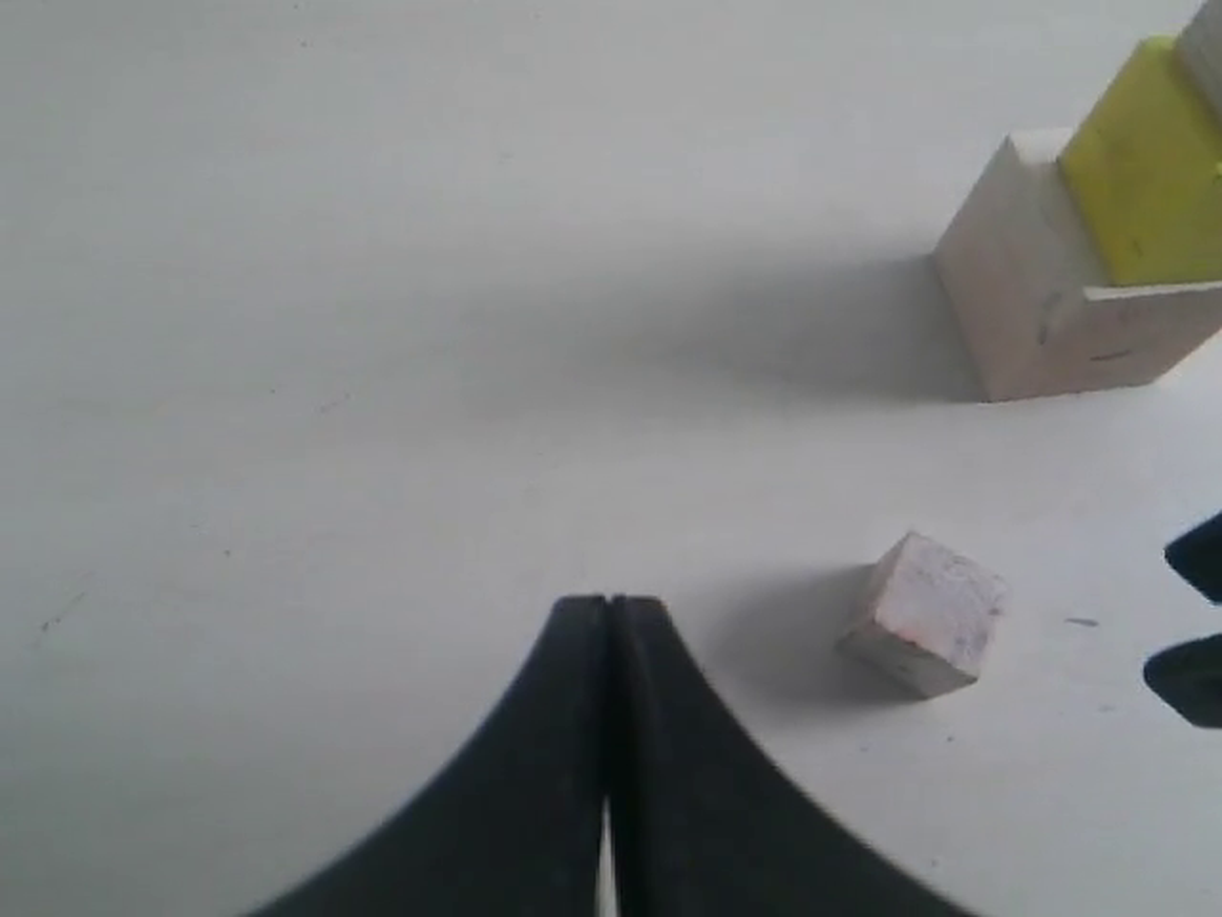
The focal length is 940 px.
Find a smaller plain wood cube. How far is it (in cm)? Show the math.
Pixel: (927, 616)
Opposite edges: (898, 680), (960, 555)
Size in the image = √((960 - 898)² + (680 - 555)²) = 140 px
Physical size ≈ 5.2 cm
Distance from the camera = focal length · physical size / size in the image = 940 · 5.2 / 140 = 34.9 cm
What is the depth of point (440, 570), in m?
0.35
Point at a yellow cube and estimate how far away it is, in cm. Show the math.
Pixel: (1142, 161)
Opposite edges: (1140, 44), (1140, 283)
Size in the image = 283 - 44 = 239 px
Physical size ≈ 8.0 cm
Distance from the camera = focal length · physical size / size in the image = 940 · 8.0 / 239 = 31.5 cm
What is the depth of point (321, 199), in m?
0.43
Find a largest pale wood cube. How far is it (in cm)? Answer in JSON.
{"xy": [1045, 325], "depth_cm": 36.3}
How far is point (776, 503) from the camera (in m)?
0.38
